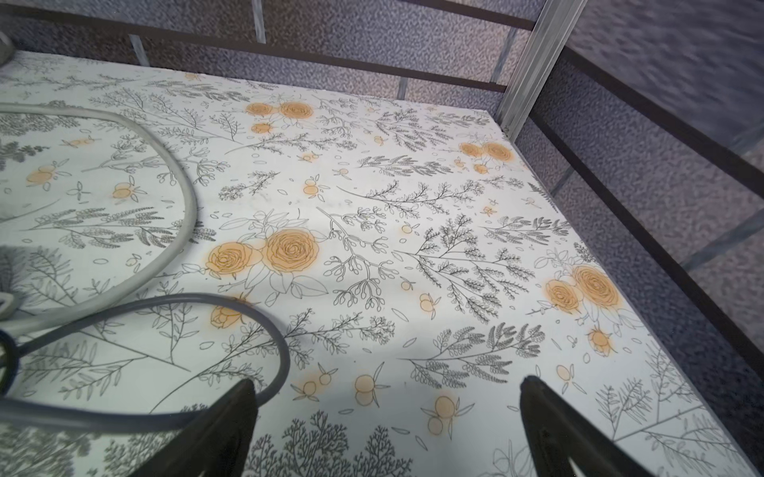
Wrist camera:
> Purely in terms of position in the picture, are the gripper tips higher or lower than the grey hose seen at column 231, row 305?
Lower
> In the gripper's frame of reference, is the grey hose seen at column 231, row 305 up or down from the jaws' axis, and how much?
Down: 0.8 in
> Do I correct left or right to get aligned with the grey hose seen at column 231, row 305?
Left
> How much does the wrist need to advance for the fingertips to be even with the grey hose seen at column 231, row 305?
About 2.7 in
